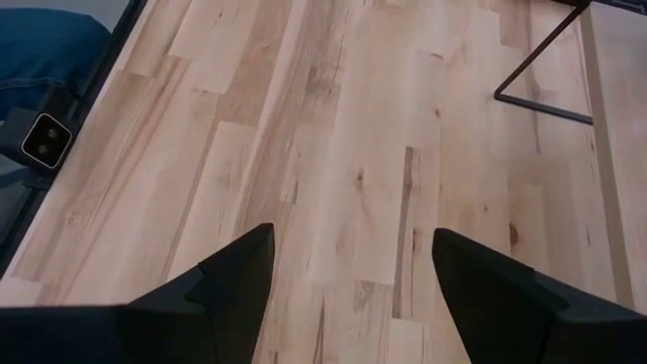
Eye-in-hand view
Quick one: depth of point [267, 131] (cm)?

38.5

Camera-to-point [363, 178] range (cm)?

38.0

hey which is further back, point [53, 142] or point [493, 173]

point [493, 173]

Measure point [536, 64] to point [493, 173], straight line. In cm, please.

21.0

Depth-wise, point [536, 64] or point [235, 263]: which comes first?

point [235, 263]

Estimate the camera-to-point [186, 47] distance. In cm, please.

41.2

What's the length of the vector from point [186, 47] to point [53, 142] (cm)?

18.6

